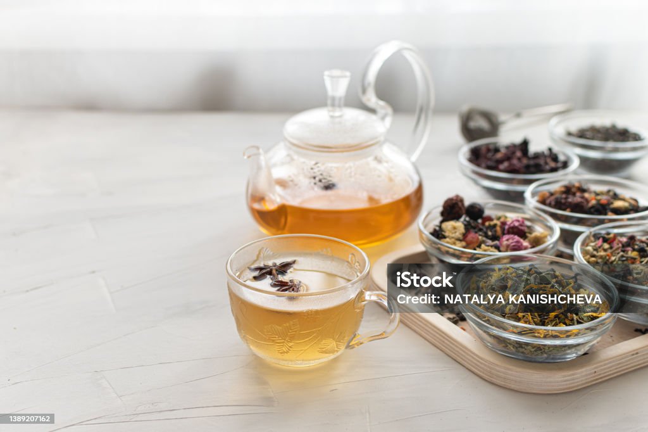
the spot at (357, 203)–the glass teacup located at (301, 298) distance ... 173 millimetres
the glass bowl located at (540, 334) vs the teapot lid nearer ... the glass bowl
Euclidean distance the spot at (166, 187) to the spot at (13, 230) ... 158 millimetres
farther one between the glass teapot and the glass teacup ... the glass teapot
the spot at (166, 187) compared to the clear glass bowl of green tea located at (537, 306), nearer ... the clear glass bowl of green tea located at (537, 306)
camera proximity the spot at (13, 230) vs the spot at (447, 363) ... the spot at (447, 363)
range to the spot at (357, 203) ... 817 millimetres
